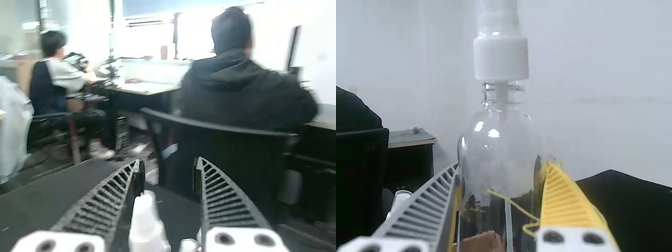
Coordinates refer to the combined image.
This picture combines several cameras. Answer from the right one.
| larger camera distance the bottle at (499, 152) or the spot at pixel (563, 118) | The spot at pixel (563, 118). |
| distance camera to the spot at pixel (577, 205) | 0.092 m. |
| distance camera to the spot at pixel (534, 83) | 0.960 m. |
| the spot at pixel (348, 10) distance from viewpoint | 1.613 m. |
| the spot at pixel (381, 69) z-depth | 1.677 m. |
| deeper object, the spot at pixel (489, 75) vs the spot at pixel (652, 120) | The spot at pixel (652, 120). |
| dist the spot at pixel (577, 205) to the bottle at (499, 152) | 0.038 m. |
